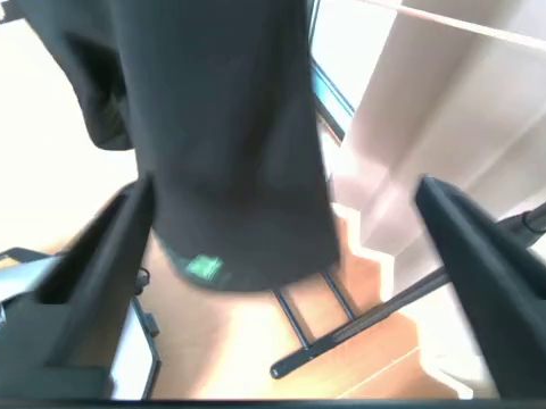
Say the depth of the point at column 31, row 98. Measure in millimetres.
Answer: 1331 mm, roughly.
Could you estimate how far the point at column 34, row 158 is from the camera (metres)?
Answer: Close to 1.23 m.
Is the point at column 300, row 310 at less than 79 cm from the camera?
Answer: No
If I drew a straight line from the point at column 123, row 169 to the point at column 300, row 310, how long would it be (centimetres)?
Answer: Roughly 76 cm in a straight line.
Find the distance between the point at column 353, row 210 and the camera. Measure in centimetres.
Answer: 119 cm from the camera.
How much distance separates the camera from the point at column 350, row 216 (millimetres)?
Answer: It's 1209 mm away.
